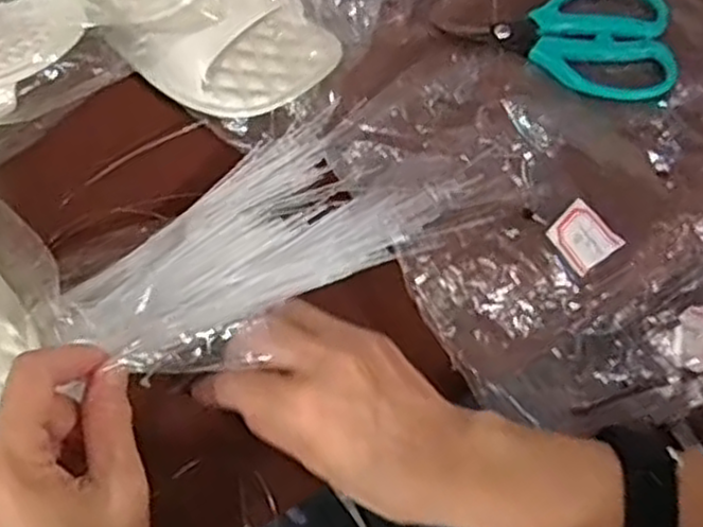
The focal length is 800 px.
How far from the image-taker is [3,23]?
0.376m

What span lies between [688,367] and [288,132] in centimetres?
25.8

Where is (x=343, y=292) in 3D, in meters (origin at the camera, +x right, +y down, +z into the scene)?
(-0.005, 0.015, 0.423)

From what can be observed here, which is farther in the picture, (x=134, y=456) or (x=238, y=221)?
(x=238, y=221)

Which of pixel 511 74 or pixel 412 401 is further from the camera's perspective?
pixel 511 74

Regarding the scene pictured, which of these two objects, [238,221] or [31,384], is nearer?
[31,384]

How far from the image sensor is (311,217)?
0.407 metres

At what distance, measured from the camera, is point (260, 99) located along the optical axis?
0.439 metres

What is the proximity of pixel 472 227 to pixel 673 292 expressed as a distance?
5.26 inches

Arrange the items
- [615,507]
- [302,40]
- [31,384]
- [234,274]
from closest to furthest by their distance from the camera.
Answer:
[31,384] < [615,507] < [234,274] < [302,40]

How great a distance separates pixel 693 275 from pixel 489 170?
0.130 metres

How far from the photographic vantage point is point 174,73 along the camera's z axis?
449 mm

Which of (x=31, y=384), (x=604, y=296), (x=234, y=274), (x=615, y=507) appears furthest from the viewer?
(x=604, y=296)

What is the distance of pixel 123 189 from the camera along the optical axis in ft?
1.427

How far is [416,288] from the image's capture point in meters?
0.387

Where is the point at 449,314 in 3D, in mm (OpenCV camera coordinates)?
(47, 24, 393)

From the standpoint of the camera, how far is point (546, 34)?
494 mm

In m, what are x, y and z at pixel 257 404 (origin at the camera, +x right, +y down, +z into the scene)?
(-0.042, 0.062, 0.351)

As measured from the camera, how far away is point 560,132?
1.516 feet

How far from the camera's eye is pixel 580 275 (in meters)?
0.423

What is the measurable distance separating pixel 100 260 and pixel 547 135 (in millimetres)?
255

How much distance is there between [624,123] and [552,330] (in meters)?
0.140

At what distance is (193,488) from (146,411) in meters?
0.045
